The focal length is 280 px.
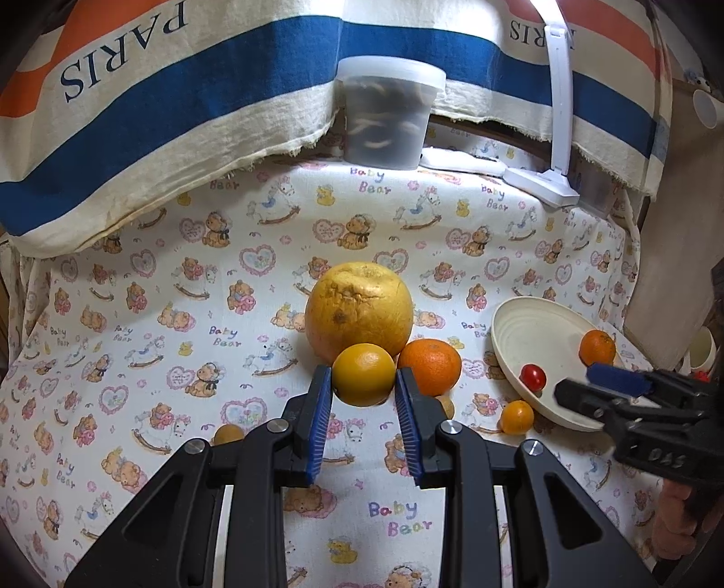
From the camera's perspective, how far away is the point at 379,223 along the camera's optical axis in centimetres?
24.8

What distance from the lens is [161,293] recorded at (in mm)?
244

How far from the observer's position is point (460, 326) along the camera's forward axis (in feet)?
0.954

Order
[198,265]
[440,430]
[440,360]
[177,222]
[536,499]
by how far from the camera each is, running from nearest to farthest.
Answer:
1. [536,499]
2. [440,430]
3. [440,360]
4. [177,222]
5. [198,265]

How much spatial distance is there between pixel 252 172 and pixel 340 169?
0.076 meters

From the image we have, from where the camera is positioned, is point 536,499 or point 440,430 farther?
point 440,430

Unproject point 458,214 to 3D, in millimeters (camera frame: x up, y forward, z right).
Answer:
(86, 253, 96)

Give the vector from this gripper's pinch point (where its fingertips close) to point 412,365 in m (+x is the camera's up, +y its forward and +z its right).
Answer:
(-0.011, 0.065, 0.038)

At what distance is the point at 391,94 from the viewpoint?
0.618 ft

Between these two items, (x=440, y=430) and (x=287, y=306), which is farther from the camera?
(x=287, y=306)

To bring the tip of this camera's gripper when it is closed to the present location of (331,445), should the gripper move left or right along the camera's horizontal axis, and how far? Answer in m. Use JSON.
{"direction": "left", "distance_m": 0.019}

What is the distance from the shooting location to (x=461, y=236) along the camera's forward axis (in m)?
0.270

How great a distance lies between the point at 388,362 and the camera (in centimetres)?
11.9

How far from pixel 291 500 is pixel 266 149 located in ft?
0.790

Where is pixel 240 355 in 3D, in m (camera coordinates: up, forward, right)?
(-0.048, 0.227, -0.106)

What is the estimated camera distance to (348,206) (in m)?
0.233

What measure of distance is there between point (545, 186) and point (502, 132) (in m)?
0.138

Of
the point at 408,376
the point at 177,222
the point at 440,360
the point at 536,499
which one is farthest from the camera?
the point at 177,222

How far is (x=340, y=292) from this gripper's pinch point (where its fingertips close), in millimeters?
77

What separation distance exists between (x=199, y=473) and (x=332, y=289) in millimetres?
155

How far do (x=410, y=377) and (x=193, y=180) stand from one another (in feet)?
0.637

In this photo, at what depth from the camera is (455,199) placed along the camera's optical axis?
24.3 cm

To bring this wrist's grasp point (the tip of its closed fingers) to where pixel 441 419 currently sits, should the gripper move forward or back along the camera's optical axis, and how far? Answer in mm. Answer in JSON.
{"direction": "back", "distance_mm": 47}

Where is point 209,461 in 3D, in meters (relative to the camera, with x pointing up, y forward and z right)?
(-0.046, 0.062, -0.044)

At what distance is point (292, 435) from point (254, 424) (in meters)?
0.124

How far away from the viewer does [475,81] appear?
0.700 ft

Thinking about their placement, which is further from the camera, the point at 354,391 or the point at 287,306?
the point at 287,306
